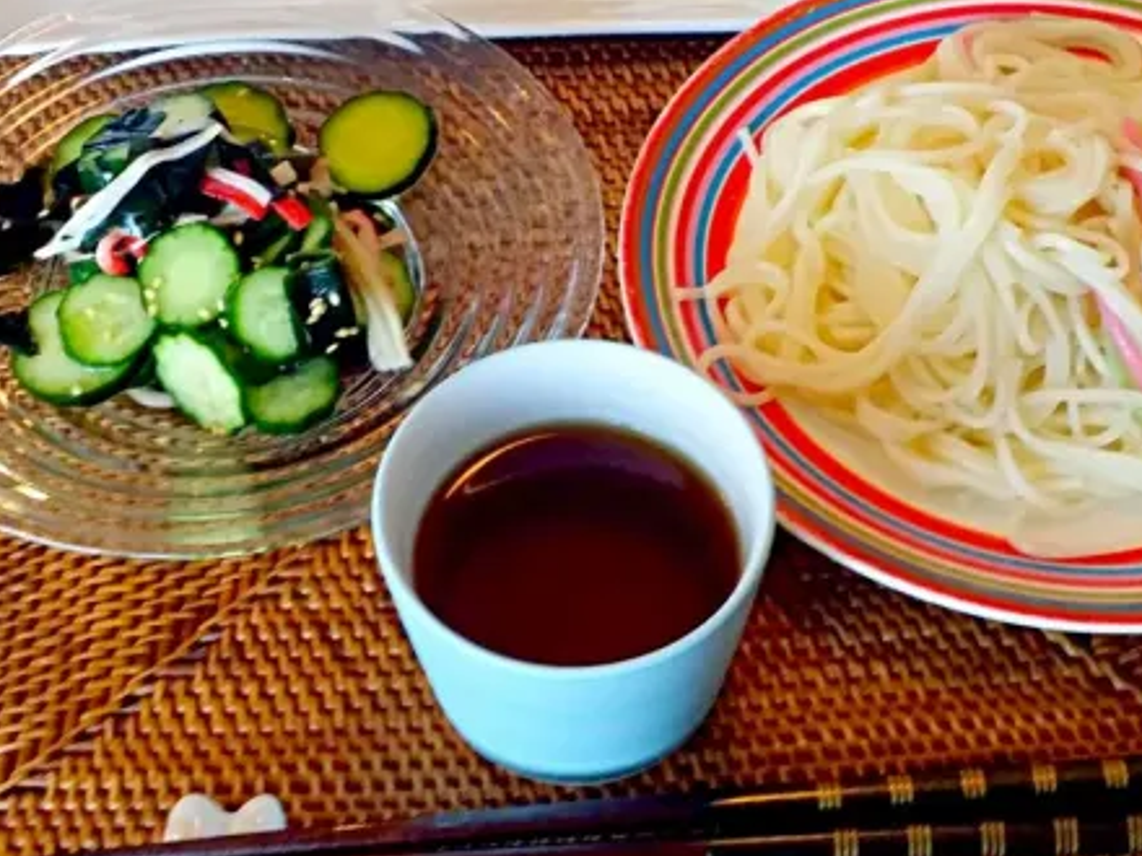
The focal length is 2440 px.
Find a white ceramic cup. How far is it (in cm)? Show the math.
Pixel: (574, 696)
Endpoints: (569, 343), (574, 779)
Apparent span = √((574 - 569)² + (779 - 343)²) = 436 px
True span ≈ 8.6 cm
Depth = focal length · true span / apparent span = 2440 · 8.6 / 436 = 48.1 cm
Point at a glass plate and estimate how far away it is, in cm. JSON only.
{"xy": [131, 452], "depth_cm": 53.7}
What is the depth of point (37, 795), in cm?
50.1
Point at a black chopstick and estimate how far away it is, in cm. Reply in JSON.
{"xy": [702, 852], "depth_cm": 48.6}
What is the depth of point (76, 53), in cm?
60.3
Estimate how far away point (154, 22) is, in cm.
61.0
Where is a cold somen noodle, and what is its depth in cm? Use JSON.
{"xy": [1060, 276], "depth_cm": 54.5}
